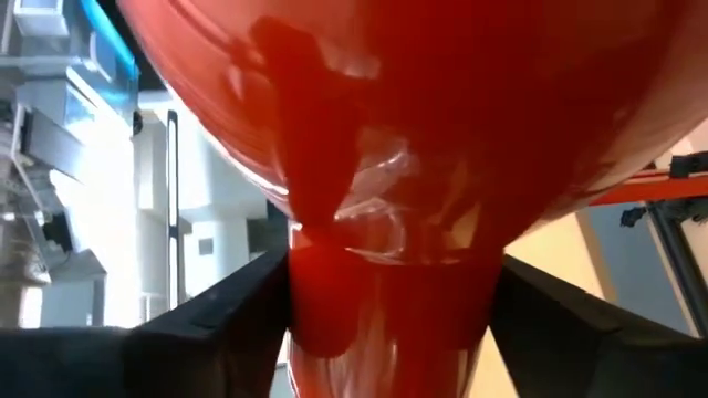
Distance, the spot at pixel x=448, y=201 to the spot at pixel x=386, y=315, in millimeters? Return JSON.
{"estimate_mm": 31}

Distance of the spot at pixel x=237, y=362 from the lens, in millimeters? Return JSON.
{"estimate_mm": 62}

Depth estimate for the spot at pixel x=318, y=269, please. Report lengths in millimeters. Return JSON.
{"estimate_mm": 78}

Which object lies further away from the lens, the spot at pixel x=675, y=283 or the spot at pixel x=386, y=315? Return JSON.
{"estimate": "spot at pixel x=675, y=283"}

